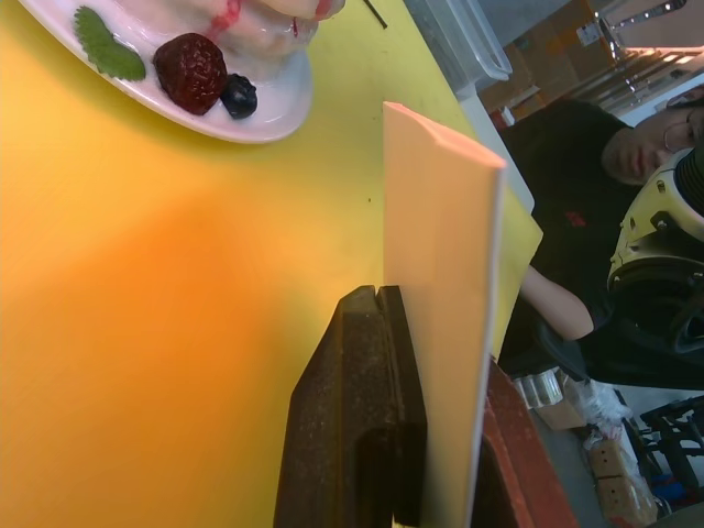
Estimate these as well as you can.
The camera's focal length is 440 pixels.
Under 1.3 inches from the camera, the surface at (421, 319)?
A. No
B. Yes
A.
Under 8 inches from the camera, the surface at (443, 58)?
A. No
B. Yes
A.
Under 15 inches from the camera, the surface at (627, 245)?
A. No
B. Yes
B.
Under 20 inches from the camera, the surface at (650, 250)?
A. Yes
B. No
A.
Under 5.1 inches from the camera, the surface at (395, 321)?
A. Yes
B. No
A.
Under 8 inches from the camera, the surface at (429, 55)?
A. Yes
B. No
B.
